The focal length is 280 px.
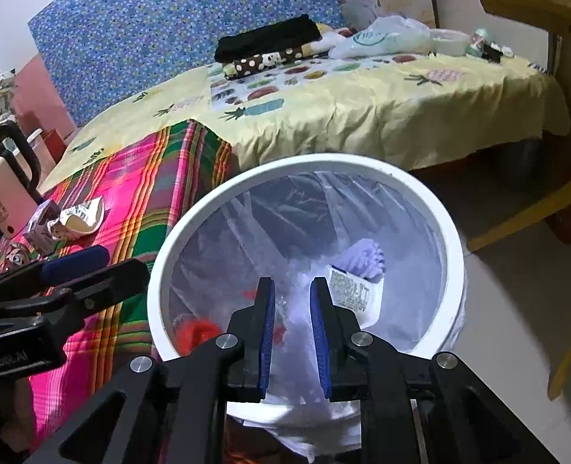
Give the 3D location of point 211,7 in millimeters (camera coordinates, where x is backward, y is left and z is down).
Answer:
(-998, 365, -1078)

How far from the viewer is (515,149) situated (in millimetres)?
657

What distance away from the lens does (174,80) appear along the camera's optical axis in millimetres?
1162

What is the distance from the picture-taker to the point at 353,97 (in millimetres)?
564

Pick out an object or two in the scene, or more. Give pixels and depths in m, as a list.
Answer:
- foam netting [364, 254]: 0.277 m

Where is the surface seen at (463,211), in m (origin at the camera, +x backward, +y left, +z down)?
(-0.757, -0.563, -0.060)

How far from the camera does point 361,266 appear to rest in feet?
0.907

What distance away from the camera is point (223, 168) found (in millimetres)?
478

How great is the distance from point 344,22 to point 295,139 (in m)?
1.106

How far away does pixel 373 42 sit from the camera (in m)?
0.752

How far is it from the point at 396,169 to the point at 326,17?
4.477 ft

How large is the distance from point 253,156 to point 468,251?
0.644 metres

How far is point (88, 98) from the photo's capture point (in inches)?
44.96

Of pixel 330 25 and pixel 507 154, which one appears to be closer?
pixel 507 154

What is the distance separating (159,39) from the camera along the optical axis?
105.0cm

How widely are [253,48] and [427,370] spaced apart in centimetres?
113.6

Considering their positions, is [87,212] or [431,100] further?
[431,100]

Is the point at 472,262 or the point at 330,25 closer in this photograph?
the point at 472,262
